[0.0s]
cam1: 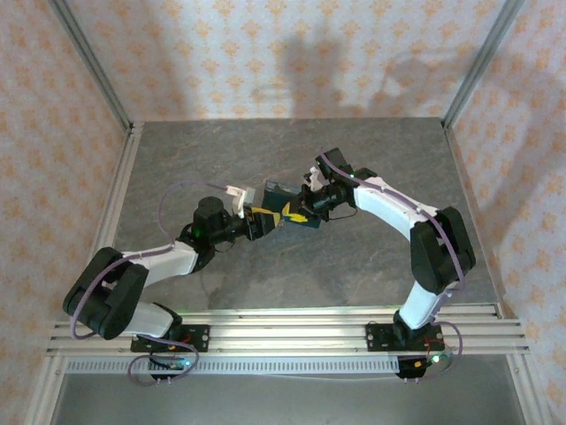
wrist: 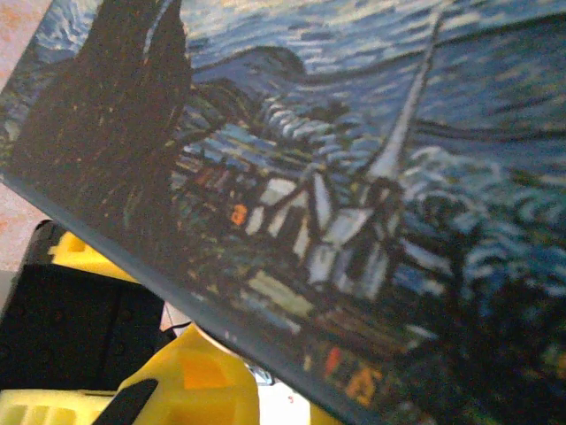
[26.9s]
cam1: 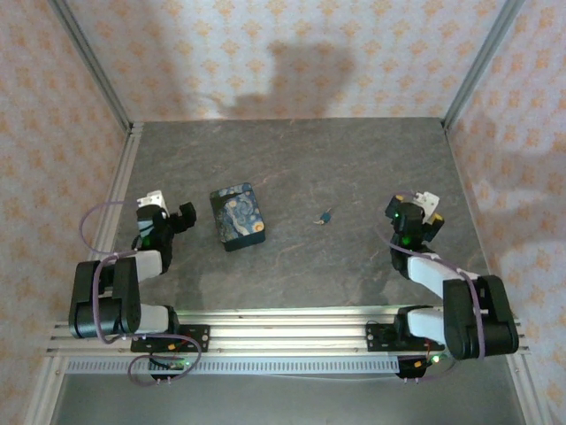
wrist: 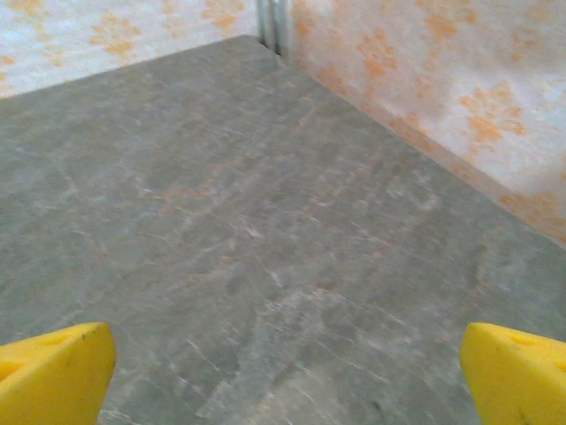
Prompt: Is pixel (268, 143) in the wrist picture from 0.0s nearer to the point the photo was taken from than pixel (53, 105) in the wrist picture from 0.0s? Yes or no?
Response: yes

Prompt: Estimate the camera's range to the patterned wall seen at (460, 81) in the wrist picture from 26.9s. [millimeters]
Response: 300 millimeters

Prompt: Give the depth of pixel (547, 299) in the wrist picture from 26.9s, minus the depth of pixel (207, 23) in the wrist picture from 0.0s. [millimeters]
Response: 129 millimeters

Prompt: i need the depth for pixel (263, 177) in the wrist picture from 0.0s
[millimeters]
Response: 66 millimeters

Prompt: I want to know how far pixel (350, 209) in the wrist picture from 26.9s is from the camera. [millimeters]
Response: 264 millimeters

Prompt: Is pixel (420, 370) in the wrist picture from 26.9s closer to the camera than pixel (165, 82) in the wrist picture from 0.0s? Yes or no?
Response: no

